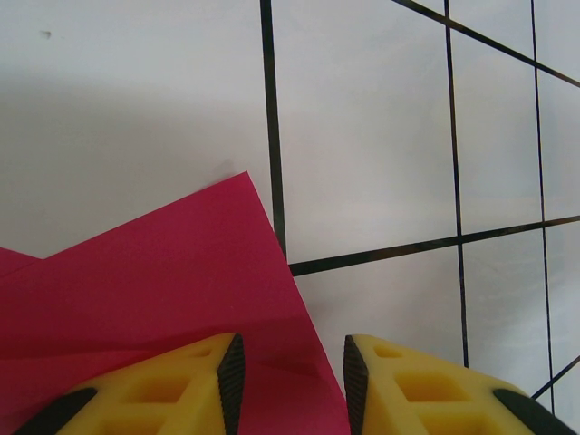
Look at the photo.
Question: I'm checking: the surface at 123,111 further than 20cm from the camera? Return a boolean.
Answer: False

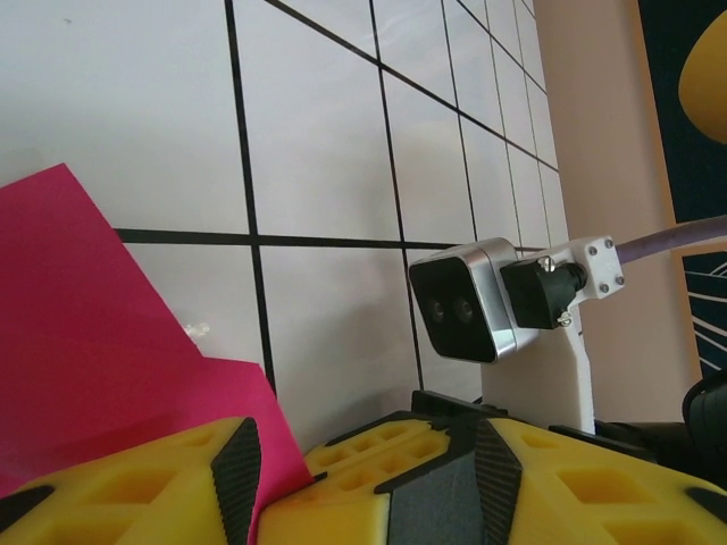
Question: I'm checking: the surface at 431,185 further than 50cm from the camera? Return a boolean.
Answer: False

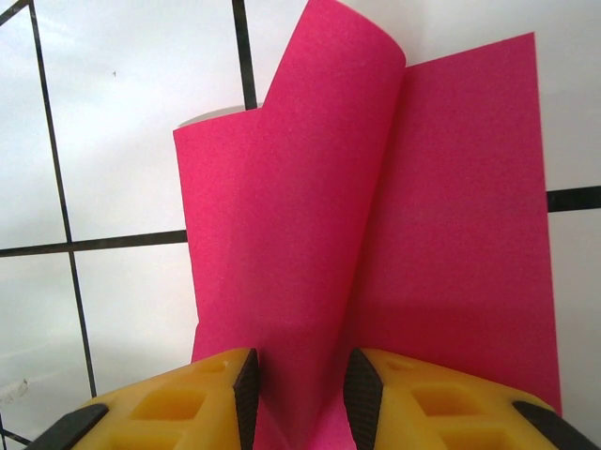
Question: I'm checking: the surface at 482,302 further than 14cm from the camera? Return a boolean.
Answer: False

